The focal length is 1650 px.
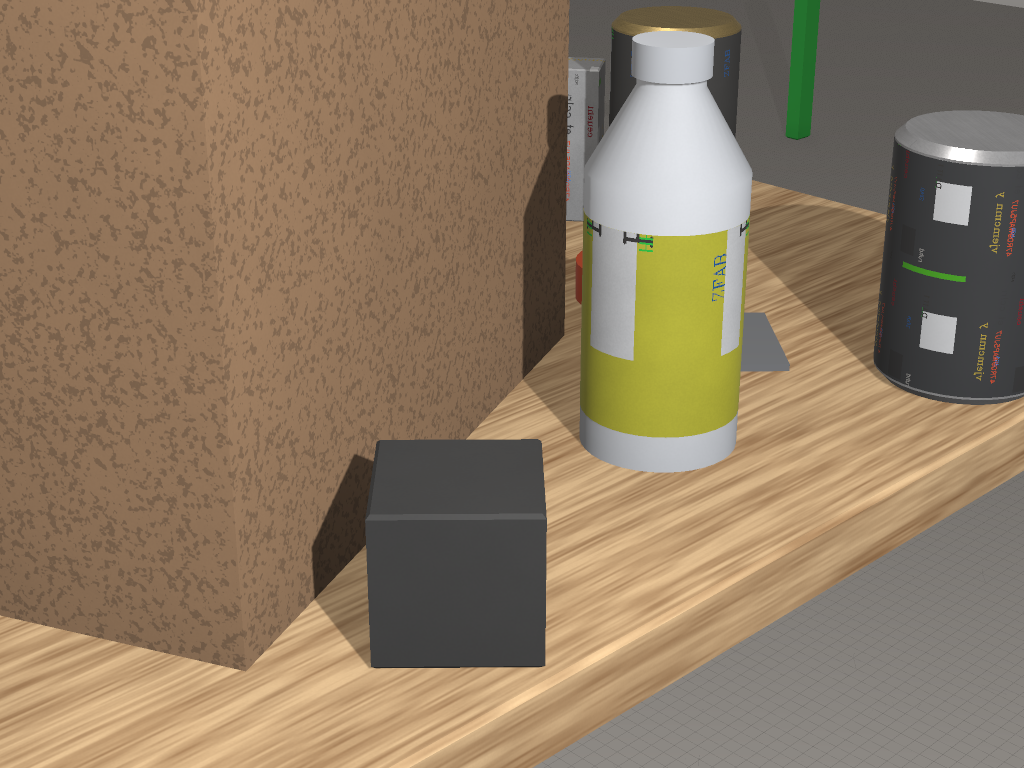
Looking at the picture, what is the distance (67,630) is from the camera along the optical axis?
1.759 feet

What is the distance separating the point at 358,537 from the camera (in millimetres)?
581

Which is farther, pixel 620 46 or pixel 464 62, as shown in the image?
pixel 620 46

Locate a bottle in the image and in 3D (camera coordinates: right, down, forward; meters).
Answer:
(664,268), at (0.056, -0.042, 0.607)

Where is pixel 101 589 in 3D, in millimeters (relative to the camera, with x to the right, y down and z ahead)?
(-130, 65, 524)

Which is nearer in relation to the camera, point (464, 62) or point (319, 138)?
point (319, 138)

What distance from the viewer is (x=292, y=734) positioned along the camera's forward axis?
1.589 ft

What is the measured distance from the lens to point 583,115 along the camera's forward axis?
90.2cm

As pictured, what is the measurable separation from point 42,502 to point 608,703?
0.191 metres

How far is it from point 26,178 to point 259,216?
0.067 meters

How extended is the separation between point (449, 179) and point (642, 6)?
469.2 cm

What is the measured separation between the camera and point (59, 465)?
1.674 ft

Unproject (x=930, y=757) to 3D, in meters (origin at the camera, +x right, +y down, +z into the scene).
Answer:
(0.411, 0.367, 1.624)

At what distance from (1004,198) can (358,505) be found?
0.942 ft

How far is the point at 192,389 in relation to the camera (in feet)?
1.576

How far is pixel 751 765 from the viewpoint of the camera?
161.2cm

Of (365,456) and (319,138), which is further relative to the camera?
(365,456)

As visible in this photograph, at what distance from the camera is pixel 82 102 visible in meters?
0.457
